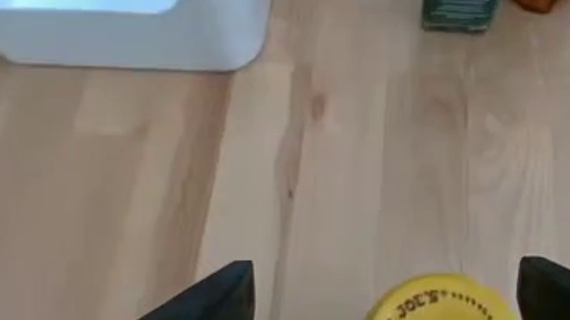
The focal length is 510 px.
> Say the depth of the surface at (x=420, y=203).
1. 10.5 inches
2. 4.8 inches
1
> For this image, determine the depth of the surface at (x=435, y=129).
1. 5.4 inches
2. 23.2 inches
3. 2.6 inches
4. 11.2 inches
4
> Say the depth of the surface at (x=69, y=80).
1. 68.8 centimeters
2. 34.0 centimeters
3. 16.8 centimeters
2
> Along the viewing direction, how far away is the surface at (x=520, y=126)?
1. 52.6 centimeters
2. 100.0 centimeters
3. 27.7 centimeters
3
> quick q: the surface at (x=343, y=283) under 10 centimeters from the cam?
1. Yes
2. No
2
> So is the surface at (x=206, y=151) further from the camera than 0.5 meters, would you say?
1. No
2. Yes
1
